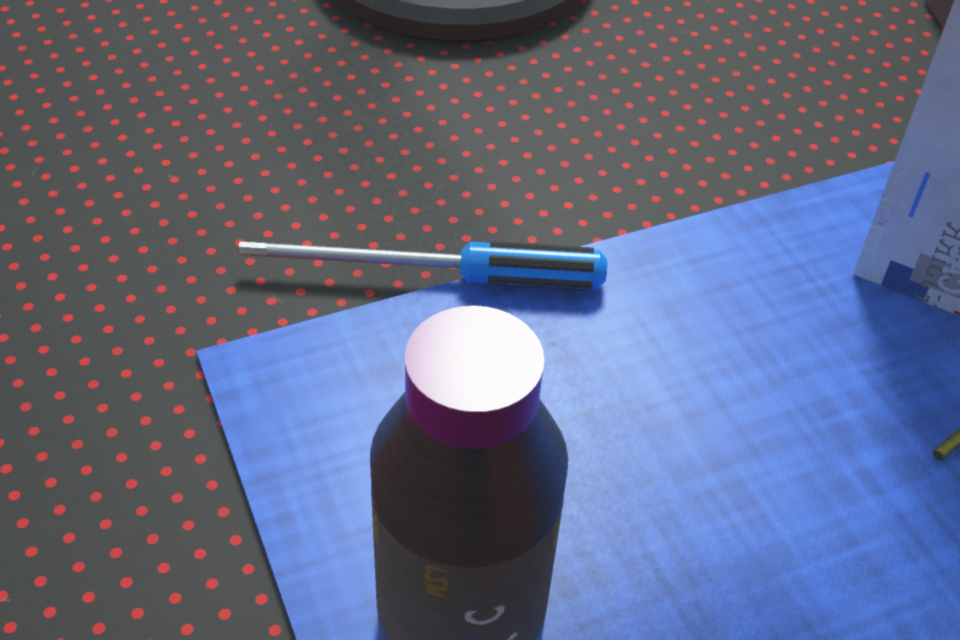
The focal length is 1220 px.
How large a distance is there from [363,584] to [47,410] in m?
0.12

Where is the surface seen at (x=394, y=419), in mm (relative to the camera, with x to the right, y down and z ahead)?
(-20, 23, 279)

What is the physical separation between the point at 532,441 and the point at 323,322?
0.556 feet

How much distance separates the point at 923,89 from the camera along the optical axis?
0.39 meters

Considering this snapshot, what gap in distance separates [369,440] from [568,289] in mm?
96

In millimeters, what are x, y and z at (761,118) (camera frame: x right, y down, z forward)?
(120, -86, 518)

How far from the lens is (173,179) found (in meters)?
0.48

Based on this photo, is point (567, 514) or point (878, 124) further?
point (878, 124)

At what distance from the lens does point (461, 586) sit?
0.29 m

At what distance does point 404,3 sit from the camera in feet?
1.76

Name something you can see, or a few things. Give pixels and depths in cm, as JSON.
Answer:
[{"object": "bottle", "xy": [467, 485], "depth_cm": 26.7}]

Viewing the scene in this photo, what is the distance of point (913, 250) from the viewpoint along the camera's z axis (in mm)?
430

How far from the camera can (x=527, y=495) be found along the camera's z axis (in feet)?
0.90

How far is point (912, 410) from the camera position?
1.339 feet

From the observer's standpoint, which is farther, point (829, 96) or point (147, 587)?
point (829, 96)

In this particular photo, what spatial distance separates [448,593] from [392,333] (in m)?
0.15

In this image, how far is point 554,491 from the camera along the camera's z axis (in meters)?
0.28

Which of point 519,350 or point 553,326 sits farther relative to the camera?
point 553,326
